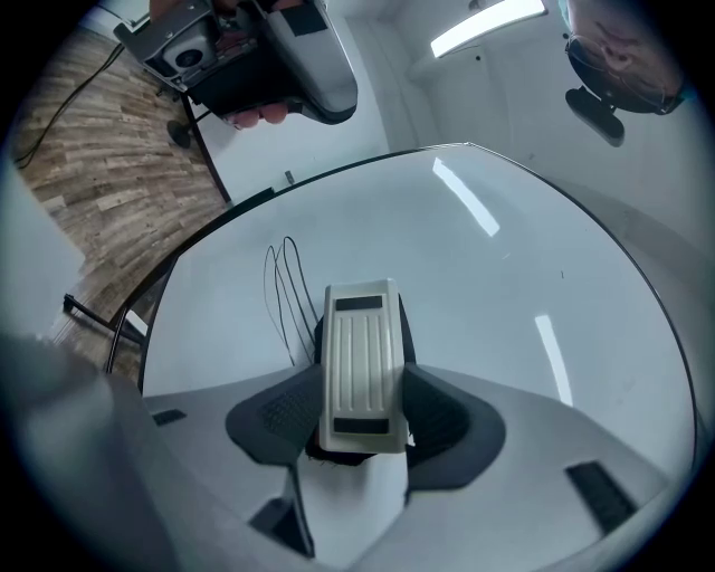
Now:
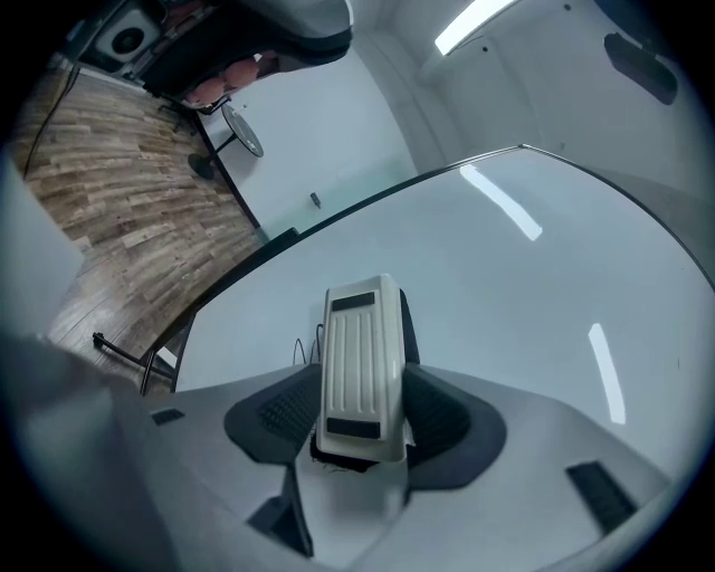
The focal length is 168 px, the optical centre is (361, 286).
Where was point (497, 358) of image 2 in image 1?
[382, 242]
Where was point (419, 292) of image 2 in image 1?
[346, 217]
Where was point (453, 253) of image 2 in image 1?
[372, 199]
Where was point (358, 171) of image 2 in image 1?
[335, 154]
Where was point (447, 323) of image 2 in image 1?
[357, 229]
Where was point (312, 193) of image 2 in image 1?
[287, 171]
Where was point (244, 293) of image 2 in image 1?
[227, 233]
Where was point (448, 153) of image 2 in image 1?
[422, 146]
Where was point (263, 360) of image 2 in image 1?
[242, 263]
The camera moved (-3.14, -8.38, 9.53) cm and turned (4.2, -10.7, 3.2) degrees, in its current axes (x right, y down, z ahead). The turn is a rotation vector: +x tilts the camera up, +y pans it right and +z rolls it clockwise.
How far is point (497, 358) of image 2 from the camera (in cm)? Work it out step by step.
In image 1: (382, 242)
Lens distortion: too large to triangulate
Depth by eye ≈ 8.6 cm
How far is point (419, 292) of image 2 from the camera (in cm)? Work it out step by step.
In image 1: (346, 217)
Lens distortion: small
Corrected for the turn = (346, 217) rotated by (-4.2, 10.7, -3.2) degrees = (374, 231)
Disparity in y = 231 - 292 = -61 px
Pixels from centre = 231 - 286 = -55 px
Depth = (focal length · move down - pixels from centre · move ahead) / disparity = (168 · (-8.38) - (-55) · 9.53) / (-61) = (-1407.84 - (-524.15)) / (-61) = -883.69 / (-61) = 14.5 cm
